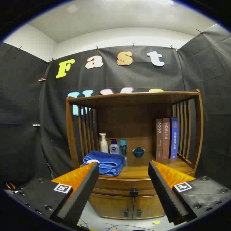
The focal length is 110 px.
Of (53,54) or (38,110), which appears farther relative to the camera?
(53,54)

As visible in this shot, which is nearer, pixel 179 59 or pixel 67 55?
pixel 179 59

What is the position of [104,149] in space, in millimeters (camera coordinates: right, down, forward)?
(-66, 231, 591)

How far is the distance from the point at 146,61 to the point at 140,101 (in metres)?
1.01

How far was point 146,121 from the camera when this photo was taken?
2.226ft

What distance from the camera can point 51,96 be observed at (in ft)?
3.92

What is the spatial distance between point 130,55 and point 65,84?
97.3cm

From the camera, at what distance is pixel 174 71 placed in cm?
106.4

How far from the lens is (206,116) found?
0.69m

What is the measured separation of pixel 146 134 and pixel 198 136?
381 mm

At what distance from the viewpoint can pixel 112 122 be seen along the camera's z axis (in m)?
0.73

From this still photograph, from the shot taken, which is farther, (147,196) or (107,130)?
(107,130)

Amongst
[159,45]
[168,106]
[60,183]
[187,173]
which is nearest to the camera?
[60,183]

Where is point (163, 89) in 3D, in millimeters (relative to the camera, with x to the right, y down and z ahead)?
(531, -345, 1052)

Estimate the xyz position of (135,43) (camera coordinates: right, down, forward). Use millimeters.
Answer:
(285, -1322, 1267)

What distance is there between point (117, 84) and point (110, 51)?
683 mm

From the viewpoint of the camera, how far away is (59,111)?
116.1 centimetres

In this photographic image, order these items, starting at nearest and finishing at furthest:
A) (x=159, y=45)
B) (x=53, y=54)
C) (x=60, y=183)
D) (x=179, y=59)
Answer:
(x=60, y=183) < (x=179, y=59) < (x=159, y=45) < (x=53, y=54)

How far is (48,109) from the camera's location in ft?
3.88

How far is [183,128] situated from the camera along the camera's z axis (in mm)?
488

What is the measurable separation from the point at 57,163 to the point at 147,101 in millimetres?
1409

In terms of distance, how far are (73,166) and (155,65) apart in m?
1.41

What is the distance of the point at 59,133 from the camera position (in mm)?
1159
